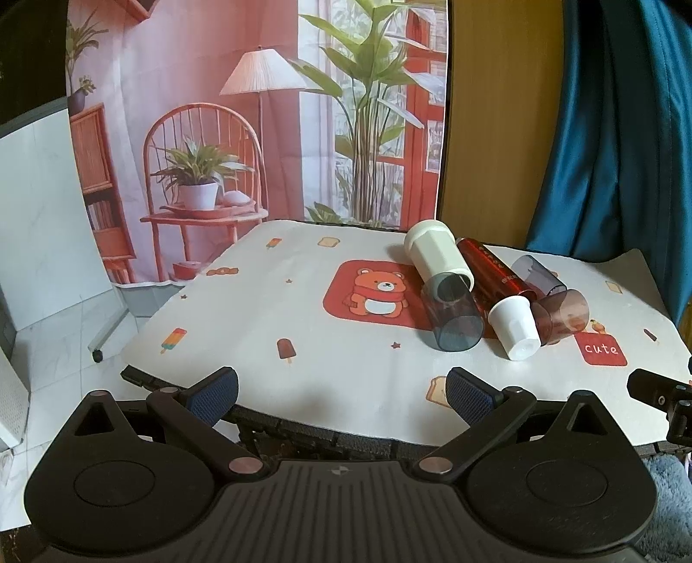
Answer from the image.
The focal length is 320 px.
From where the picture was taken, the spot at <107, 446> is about 0.05 m away.
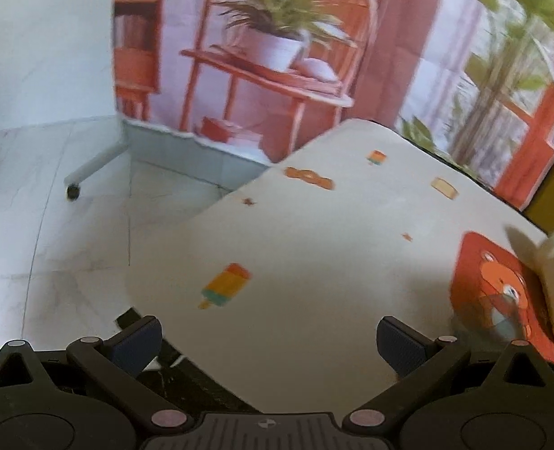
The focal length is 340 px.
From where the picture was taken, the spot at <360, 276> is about 0.30 m away.
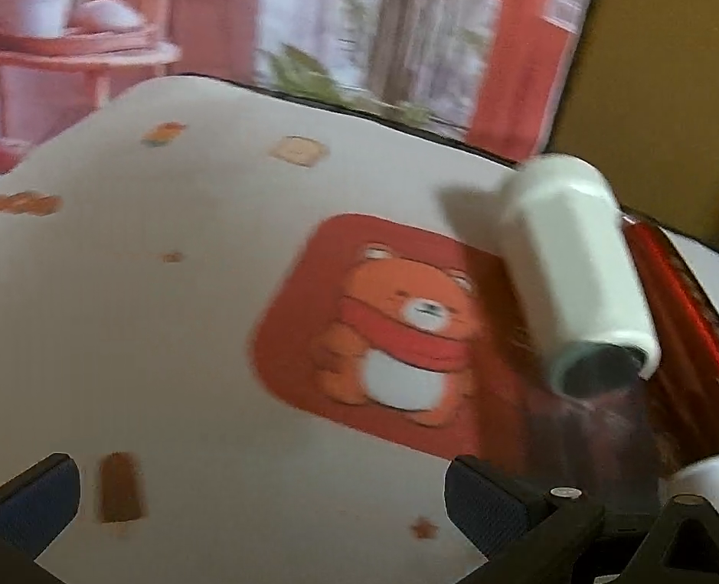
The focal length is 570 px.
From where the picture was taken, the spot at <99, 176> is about 0.39 m away.
